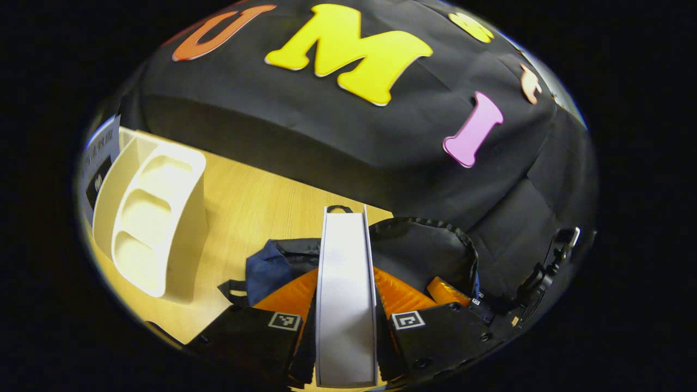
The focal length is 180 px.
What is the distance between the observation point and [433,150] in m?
0.487

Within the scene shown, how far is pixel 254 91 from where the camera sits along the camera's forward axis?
0.303 metres

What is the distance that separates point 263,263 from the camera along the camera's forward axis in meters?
0.271

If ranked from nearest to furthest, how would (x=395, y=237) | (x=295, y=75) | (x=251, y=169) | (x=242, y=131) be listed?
1. (x=395, y=237)
2. (x=295, y=75)
3. (x=242, y=131)
4. (x=251, y=169)

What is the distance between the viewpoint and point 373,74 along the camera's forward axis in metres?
0.326

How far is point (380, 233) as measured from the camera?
0.234 meters

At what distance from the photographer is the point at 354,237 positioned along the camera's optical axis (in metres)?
0.132

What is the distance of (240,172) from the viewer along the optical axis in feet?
1.400

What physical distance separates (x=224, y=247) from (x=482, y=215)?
829 millimetres

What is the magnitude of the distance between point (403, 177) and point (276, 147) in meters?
0.412

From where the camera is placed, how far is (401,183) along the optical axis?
1.865 feet

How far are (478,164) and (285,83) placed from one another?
2.139 ft

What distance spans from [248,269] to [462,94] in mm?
738

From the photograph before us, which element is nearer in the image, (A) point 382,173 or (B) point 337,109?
(B) point 337,109

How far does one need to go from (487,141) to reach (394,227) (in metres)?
0.524

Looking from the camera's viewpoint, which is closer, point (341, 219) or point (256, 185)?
point (341, 219)

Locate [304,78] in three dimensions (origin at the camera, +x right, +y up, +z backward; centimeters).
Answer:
(-10.2, 33.0, -31.2)

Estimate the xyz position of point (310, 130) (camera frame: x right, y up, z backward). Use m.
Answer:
(-0.096, 0.207, -0.418)

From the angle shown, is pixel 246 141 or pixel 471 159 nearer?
pixel 246 141

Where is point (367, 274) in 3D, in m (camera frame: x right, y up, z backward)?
(0.014, -0.056, -0.106)

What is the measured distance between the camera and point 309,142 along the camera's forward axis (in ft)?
1.460

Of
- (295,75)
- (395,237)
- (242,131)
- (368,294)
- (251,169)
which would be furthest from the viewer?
(251,169)

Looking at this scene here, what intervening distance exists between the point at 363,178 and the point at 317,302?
1.686 ft
